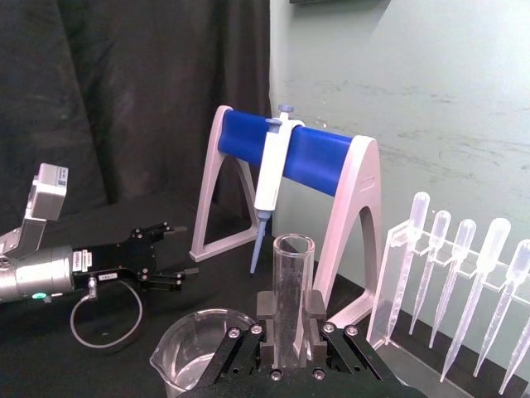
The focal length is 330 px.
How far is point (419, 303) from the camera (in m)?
0.354
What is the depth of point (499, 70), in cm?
55.3
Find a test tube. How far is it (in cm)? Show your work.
Position in the image: (293, 249)
Opposite edges: (274, 300), (309, 301)
Size in pixels = sqrt((309 - 274)**2 + (301 - 300)**2) = 35 px
Real size ~ 1.6 cm
Depth = focal length * real size / size in pixels = 330 * 1.6 / 35 = 15.1 cm
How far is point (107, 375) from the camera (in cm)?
39.3
